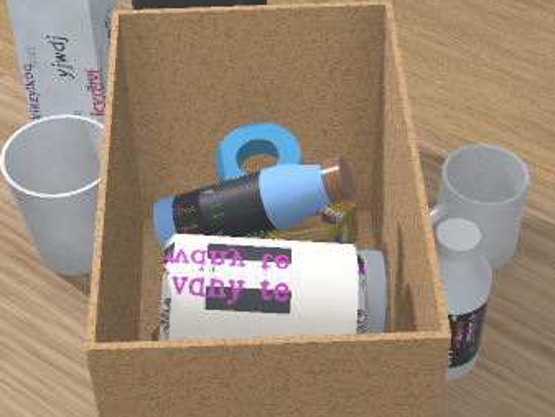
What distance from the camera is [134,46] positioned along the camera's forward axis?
88.8cm

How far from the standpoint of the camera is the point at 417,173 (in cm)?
75.5

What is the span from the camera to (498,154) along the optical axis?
38.44 inches

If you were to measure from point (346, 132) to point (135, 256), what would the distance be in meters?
0.192

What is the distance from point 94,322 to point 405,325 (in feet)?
0.787

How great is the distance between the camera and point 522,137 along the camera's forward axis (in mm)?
2319

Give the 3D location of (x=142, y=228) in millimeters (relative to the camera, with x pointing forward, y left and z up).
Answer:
(1006, 112, -16)

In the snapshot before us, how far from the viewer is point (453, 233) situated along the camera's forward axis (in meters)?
0.839

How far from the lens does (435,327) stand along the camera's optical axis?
2.282ft

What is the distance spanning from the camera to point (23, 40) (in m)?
1.005

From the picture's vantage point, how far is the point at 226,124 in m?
0.949

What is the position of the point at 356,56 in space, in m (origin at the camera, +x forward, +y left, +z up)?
(0.905, -0.059, 0.113)

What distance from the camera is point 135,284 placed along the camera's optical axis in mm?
929

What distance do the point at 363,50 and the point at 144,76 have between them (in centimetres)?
16.5

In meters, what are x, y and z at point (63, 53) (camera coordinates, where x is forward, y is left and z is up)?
(1.007, 0.178, 0.129)
